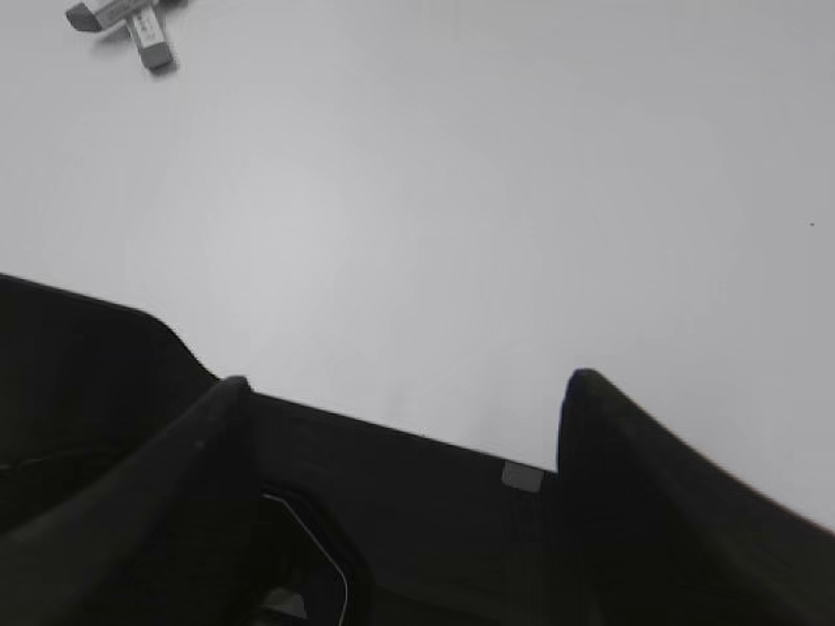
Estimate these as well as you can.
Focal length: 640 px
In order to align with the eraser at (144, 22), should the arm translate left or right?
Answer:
Left
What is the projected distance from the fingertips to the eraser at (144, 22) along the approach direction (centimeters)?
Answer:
28.7 centimetres
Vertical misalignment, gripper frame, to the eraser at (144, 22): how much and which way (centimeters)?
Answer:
Up by 6.0 centimetres
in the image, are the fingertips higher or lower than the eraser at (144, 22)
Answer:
Lower
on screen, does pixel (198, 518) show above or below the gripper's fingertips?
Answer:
Below
